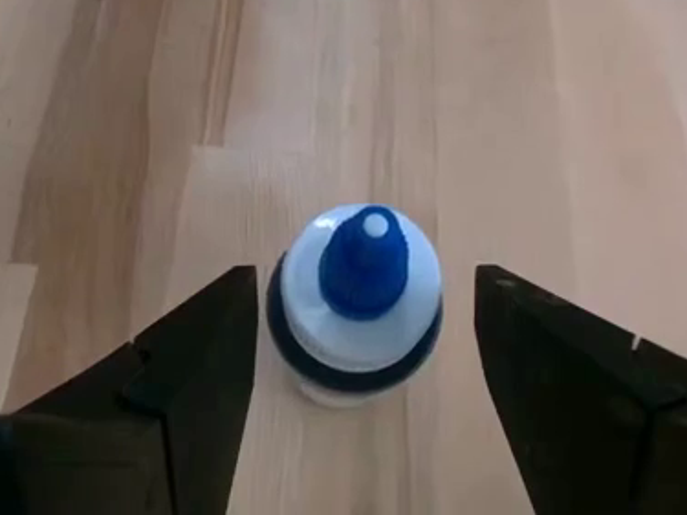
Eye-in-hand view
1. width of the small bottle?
In reality, the small bottle is 3.3 cm wide.
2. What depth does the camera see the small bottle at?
The z-distance from the camera to the small bottle is 9.4 cm.
